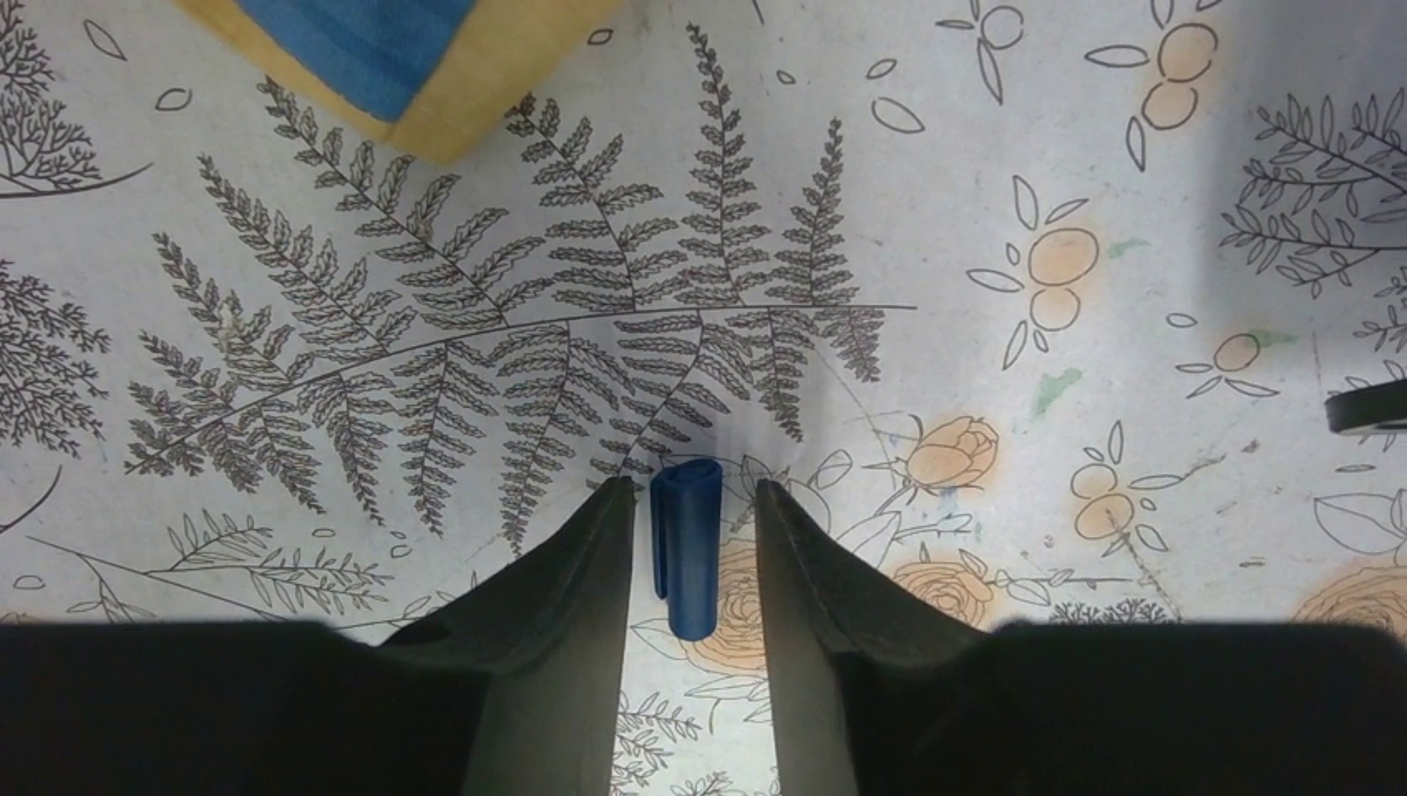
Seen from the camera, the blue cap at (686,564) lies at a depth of 6 inches.
